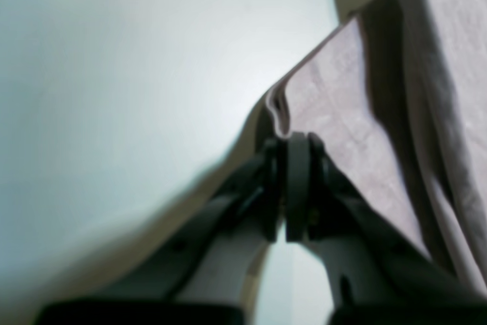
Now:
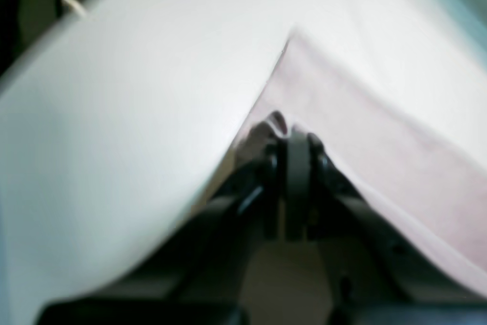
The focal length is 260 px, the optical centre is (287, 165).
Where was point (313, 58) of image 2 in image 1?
out of view
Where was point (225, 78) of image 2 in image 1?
out of view
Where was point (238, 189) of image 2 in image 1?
on the gripper
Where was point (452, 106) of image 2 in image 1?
out of view
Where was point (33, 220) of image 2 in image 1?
out of view
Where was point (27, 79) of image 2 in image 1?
out of view
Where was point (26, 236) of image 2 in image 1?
out of view
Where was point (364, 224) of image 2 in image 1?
on the gripper
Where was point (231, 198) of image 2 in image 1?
on the gripper
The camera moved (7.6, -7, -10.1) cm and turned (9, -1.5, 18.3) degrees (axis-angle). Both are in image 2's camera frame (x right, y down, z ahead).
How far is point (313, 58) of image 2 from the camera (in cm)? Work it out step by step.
In image 1: out of view, so can't triangulate
Estimated depth ~ 33.6 cm
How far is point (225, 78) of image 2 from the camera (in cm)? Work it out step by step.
In image 1: out of view, so can't triangulate
Estimated depth ~ 28.1 cm
